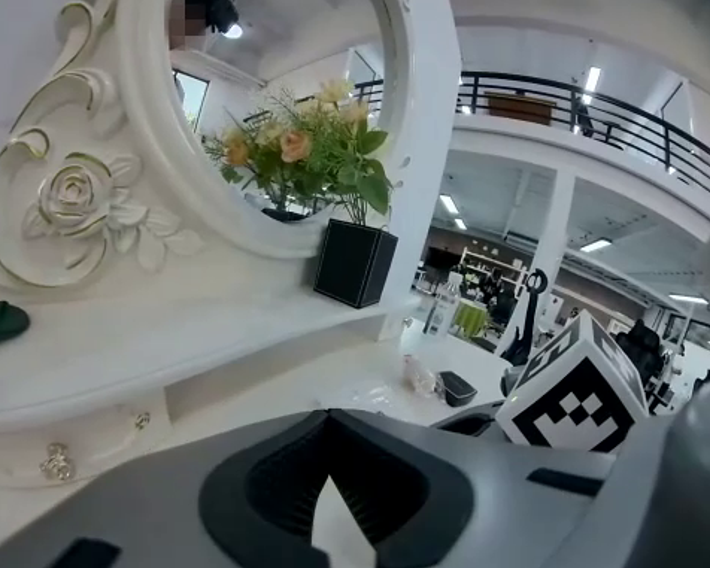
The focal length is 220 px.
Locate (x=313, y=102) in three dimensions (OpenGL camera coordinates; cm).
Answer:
(-3.3, 17.3, -18.1)

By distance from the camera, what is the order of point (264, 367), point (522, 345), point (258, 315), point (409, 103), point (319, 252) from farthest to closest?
point (522, 345), point (409, 103), point (319, 252), point (264, 367), point (258, 315)

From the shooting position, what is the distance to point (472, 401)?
1.086 ft

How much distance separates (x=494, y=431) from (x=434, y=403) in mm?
185

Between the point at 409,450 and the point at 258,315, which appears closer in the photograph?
the point at 409,450

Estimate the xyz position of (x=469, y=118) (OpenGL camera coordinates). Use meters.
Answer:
(1.403, 1.978, -2.309)

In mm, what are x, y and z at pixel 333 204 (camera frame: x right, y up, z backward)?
(-34, 133, -370)

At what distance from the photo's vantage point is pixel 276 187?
1.213 feet

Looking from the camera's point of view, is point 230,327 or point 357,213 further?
point 357,213

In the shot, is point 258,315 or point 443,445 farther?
point 258,315

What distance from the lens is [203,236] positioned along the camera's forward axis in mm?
211

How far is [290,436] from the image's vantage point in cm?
7.3

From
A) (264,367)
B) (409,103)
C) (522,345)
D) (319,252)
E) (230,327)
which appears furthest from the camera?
(522,345)

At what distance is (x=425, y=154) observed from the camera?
0.685 meters

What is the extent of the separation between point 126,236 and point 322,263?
0.851 feet

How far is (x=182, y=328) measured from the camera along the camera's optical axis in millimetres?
152

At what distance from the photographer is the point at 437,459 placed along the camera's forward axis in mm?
61

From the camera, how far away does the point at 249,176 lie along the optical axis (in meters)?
0.334

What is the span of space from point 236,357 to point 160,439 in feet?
0.329

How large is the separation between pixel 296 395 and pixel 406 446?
0.205 m

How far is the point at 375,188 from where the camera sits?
8.65 inches

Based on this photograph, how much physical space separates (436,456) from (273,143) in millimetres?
344

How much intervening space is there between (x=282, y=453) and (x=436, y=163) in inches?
39.75
